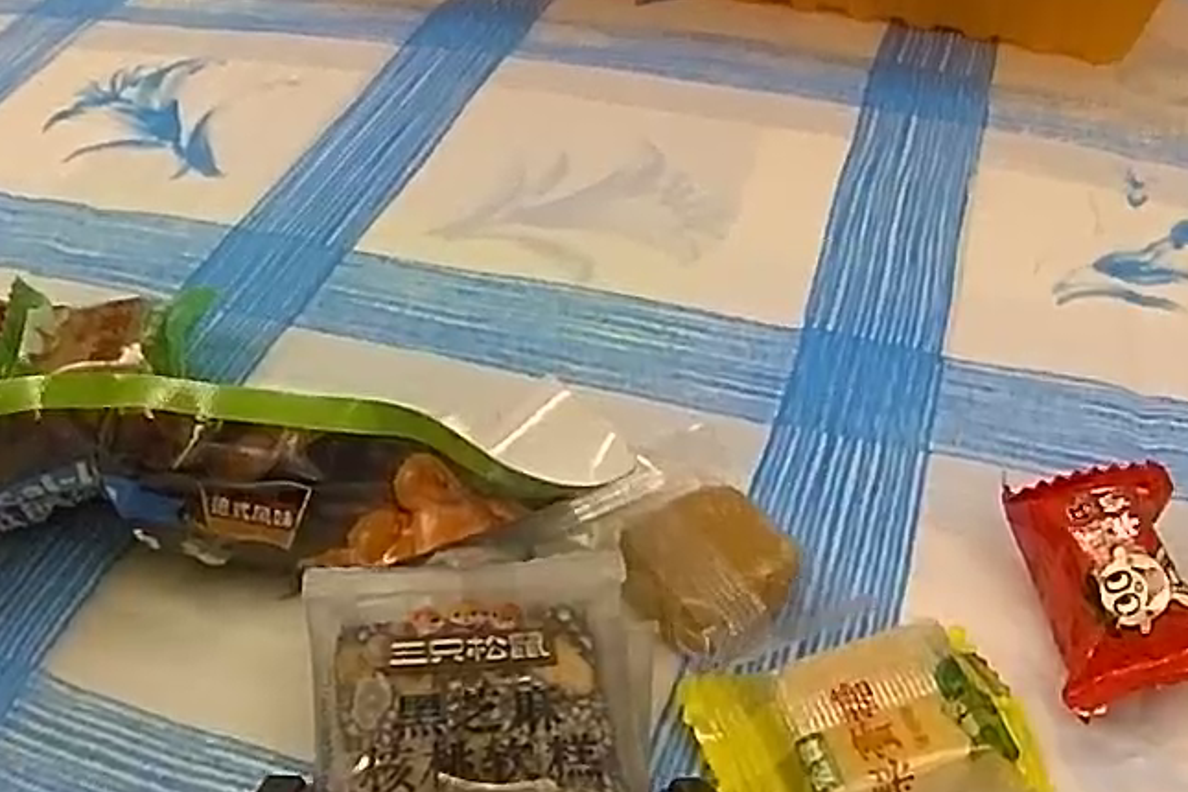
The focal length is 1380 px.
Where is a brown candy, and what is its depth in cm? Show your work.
Pixel: (708, 564)
Opposite edges: (634, 498), (767, 631)
Apparent size = √((767 − 634)² + (631 − 498)²) = 188 px
Actual size ≈ 2.7 cm
Depth = focal length × actual size ÷ apparent size = 1380 × 2.7 ÷ 188 = 19.8 cm
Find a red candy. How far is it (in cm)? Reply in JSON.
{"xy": [1122, 582], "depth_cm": 17.7}
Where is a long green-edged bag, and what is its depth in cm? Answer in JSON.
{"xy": [201, 481], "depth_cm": 19.5}
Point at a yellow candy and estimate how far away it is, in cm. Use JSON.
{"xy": [873, 730], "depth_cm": 17.0}
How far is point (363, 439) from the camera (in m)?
0.19
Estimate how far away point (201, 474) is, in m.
0.20
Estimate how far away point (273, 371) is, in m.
0.25
